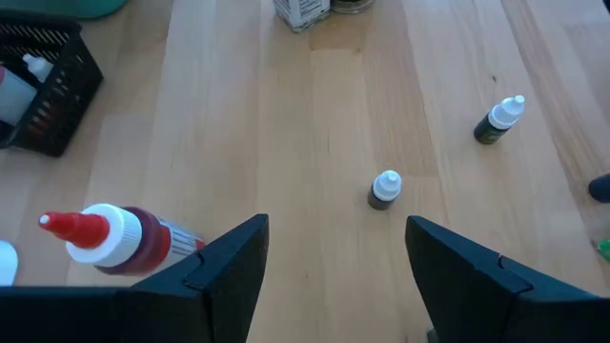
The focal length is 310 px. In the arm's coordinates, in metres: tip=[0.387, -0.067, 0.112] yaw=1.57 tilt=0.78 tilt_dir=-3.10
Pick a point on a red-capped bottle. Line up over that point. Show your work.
Red-capped bottle: pixel (105, 237)
Going straight down, the gripper lands at: (330, 270)
Gap right in the picture: about -0.100 m
Gap up in the picture: about 0.003 m
Picture right, in the arm's axes = (cos(yaw), sin(yaw)) = (cos(1.57), sin(1.57)) = (0.001, 1.000)
Picture up, in the arm's axes = (-sin(yaw), cos(yaw)) = (-1.000, 0.001)
Move = gap right * picture right + gap up * picture up = -0.100 * (0.001, 1.000) + 0.003 * (-1.000, 0.001) = (-0.003, -0.100) m
Target = tip + move = (0.387, -0.067) + (-0.003, -0.100) = (0.384, -0.167) m
Length of the move = sqrt((-0.003)^2 + (-0.100)^2) = 0.100 m
Already lined up (within 0.02 m)? 0.100 >= 0.02, so no
